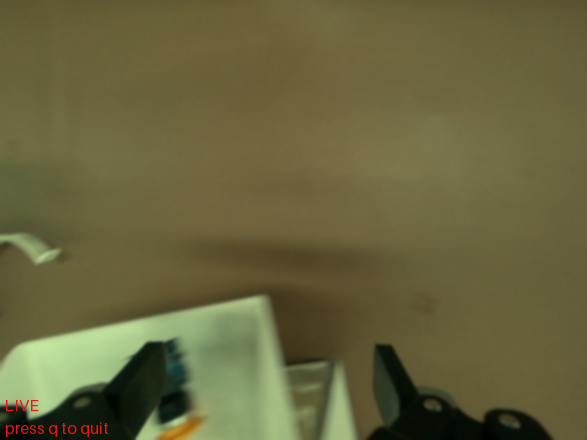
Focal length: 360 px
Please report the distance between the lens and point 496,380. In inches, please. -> 18.3 inches.
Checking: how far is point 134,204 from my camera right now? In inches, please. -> 21.6 inches.
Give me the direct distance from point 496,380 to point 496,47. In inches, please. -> 17.0 inches.
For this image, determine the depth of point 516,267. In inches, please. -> 17.8 inches.
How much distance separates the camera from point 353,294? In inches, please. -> 19.4 inches.
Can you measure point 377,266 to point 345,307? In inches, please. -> 2.9 inches.
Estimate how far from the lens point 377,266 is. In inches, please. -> 19.1 inches.
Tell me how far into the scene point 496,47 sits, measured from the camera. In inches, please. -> 17.5 inches.
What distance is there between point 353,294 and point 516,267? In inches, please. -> 8.3 inches.
